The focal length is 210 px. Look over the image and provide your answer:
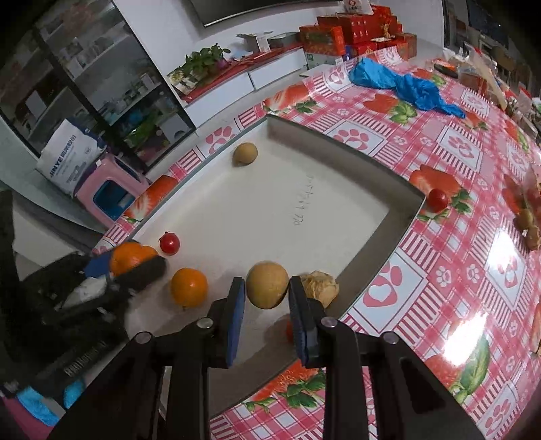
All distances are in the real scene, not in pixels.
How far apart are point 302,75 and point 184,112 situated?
82.9cm

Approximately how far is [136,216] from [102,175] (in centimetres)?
89.7

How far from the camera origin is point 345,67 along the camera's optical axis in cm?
27.5

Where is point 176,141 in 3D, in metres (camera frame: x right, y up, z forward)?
(-0.633, 0.641, 1.296)

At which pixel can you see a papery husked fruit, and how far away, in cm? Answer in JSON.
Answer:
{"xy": [319, 286], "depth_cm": 13.8}

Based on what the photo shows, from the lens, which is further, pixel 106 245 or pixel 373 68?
pixel 373 68

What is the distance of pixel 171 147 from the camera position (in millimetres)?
1297

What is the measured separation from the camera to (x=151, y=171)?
1273 mm

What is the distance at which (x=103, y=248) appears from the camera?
0.234 metres

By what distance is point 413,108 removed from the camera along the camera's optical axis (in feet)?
0.747

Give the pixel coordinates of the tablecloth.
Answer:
[456, 257]

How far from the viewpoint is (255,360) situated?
148 millimetres

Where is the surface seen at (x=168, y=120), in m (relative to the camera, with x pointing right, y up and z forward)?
(-0.654, 0.752, 1.159)

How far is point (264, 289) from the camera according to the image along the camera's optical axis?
0.106m

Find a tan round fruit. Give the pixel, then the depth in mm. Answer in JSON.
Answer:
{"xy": [267, 285], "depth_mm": 106}

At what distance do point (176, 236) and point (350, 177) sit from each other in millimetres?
196

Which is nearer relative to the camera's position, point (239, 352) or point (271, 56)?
point (239, 352)

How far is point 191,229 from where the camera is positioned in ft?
0.748

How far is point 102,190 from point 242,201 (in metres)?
1.133

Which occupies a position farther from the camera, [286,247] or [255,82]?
[255,82]

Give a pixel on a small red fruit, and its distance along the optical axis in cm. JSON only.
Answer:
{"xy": [169, 243], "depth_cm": 20.6}
